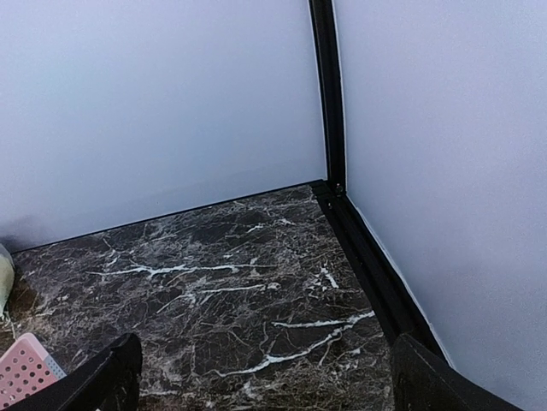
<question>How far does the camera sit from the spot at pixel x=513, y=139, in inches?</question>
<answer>5.9 inches</answer>
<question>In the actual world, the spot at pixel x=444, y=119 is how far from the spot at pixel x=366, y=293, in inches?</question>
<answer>8.8 inches</answer>
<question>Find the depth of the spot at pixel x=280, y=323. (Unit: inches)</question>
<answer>12.5 inches</answer>
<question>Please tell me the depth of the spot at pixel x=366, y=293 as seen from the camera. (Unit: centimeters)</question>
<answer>34.1 centimeters</answer>
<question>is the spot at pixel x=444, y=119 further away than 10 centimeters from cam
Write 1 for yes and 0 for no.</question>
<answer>1</answer>
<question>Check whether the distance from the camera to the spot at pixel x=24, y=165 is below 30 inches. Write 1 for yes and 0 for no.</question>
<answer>1</answer>
